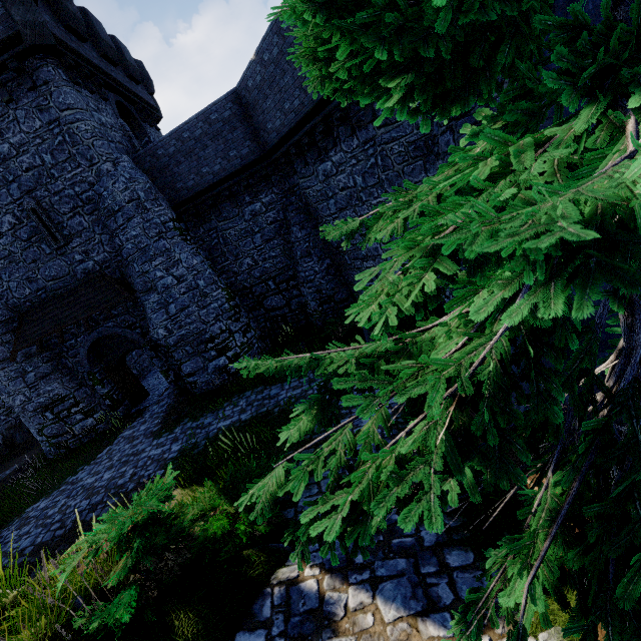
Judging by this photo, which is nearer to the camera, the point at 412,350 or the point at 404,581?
the point at 412,350

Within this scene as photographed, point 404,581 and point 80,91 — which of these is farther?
point 80,91

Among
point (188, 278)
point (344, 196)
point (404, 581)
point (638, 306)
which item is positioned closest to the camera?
point (638, 306)

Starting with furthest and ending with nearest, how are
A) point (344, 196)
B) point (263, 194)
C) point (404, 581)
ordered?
point (263, 194) → point (344, 196) → point (404, 581)

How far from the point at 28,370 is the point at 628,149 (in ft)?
65.1

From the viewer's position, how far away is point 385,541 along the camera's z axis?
4176 mm

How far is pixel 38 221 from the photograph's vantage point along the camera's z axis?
43.1 ft

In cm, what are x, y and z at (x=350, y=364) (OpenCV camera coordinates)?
(24, 36, 262)

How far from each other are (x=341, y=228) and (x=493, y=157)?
209 cm

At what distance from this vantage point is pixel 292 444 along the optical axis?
7.88m

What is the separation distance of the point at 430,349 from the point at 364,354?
54cm

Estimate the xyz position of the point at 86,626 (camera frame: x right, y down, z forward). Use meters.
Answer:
(-2.58, 3.38, 3.54)

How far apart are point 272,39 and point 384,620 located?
1367 cm

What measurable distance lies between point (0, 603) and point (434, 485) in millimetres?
6323

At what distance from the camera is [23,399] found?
14.6 m

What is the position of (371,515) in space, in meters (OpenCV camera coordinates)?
(0.25, 0.98, 1.62)

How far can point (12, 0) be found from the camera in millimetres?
10547

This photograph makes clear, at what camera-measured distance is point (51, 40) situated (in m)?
11.3

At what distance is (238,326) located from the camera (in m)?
15.1

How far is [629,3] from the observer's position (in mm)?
1875

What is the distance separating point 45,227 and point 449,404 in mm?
17184

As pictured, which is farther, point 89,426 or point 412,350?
point 89,426

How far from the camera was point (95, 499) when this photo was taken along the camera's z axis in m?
10.5
